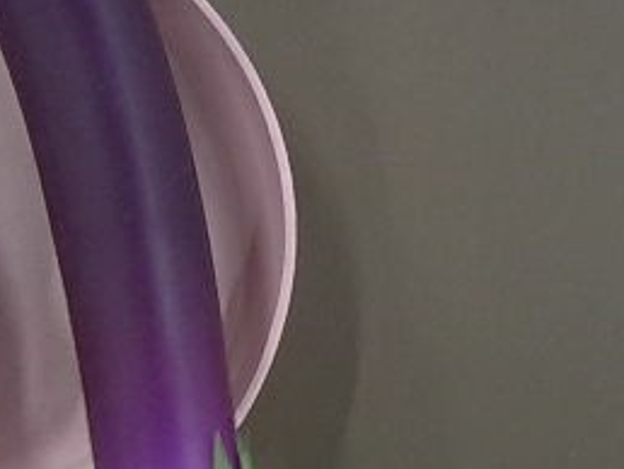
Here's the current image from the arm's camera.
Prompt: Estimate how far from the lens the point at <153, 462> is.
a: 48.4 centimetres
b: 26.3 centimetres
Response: b

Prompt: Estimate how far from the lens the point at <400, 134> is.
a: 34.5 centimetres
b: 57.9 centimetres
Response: a

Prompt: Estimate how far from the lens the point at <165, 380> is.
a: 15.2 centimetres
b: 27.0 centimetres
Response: b

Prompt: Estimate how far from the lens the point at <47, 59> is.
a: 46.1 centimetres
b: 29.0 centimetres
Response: b

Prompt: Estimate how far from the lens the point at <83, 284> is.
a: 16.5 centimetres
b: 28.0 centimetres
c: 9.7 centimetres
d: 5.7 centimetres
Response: b

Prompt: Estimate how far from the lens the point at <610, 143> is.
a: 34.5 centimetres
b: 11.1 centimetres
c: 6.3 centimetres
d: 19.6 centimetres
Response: a

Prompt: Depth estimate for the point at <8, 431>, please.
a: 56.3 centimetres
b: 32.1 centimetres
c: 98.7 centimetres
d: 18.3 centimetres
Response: b

